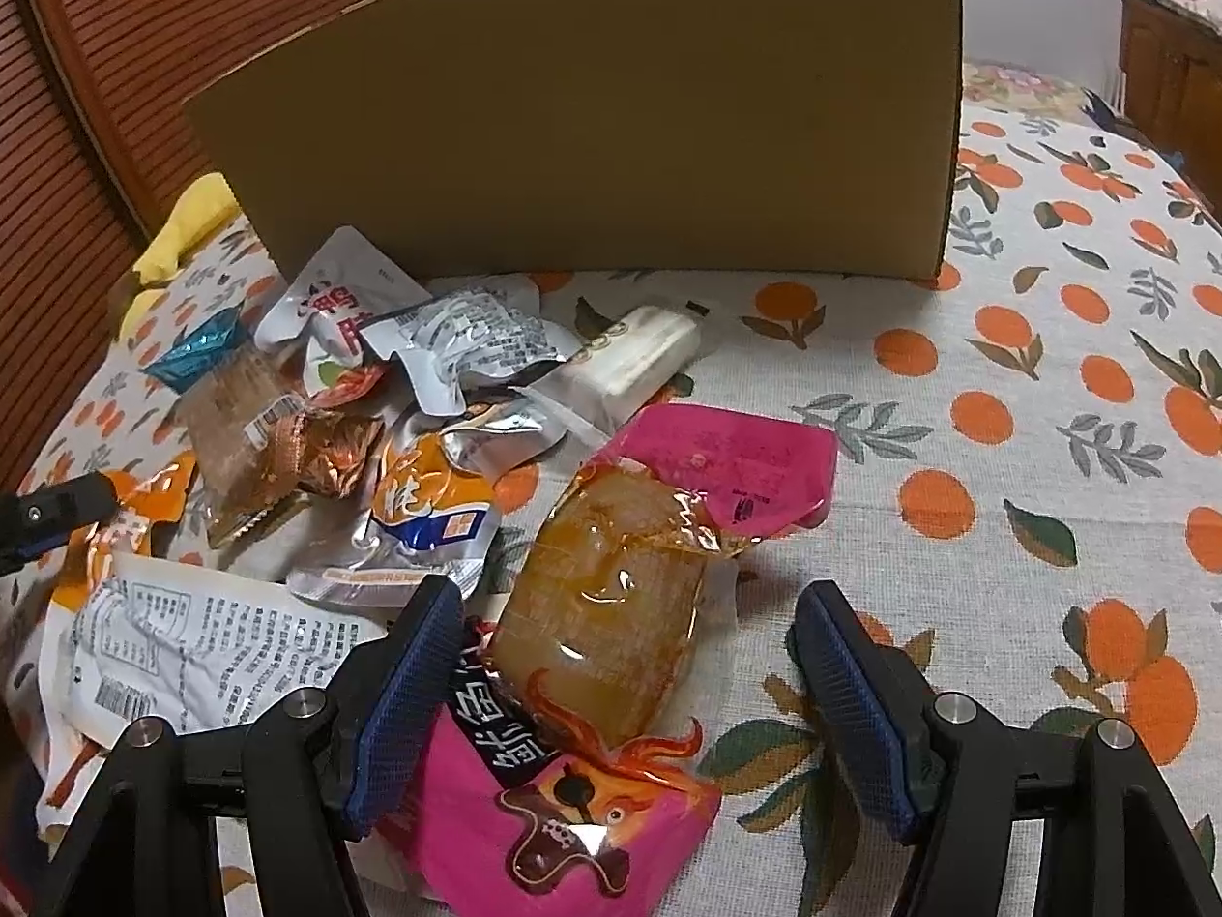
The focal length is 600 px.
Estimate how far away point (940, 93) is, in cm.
13.0
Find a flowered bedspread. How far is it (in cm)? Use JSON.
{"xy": [1097, 503], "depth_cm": 11.9}
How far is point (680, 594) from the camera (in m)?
0.104
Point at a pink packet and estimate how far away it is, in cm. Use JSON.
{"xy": [765, 476], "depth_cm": 11.6}
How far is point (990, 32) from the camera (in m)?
1.388
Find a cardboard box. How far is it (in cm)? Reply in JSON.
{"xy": [705, 88], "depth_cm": 15.1}
